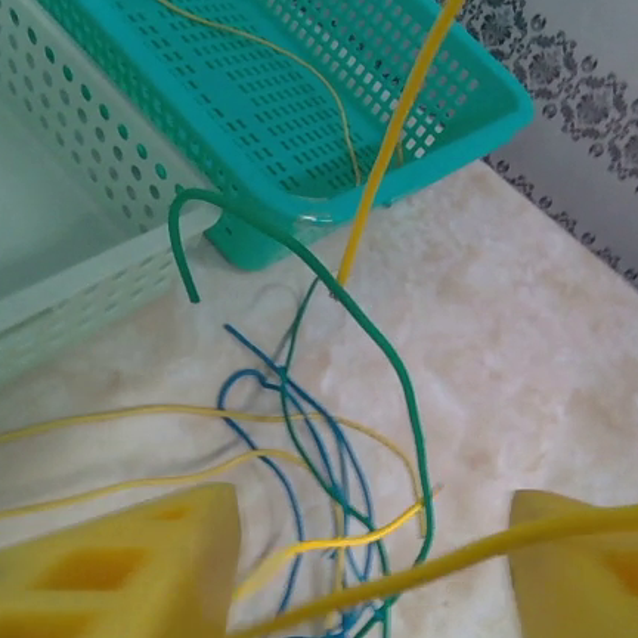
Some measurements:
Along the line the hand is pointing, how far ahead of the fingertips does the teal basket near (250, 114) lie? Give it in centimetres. 38.3 cm.
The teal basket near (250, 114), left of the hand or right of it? Left.
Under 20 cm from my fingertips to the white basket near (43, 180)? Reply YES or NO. NO.
